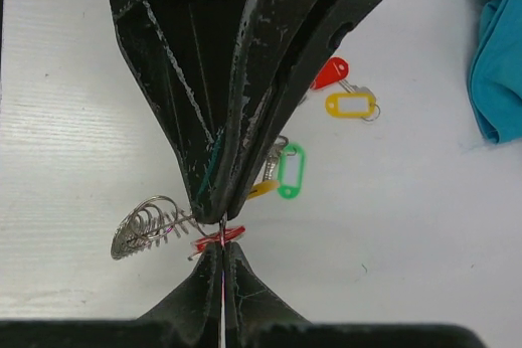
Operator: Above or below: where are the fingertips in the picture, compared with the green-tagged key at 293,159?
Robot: In the picture, the fingertips are below the green-tagged key at 293,159.
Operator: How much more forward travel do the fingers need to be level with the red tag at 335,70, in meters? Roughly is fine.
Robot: It's 0.24 m.
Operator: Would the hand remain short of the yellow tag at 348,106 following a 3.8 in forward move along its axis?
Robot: Yes
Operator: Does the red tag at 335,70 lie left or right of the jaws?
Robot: That's right.
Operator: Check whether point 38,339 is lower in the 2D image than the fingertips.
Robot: Yes.
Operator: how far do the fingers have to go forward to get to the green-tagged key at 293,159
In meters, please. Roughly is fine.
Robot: Estimated 0.17 m.
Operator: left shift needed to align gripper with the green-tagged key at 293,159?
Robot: No
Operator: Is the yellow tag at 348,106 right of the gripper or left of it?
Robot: Right, that's it.
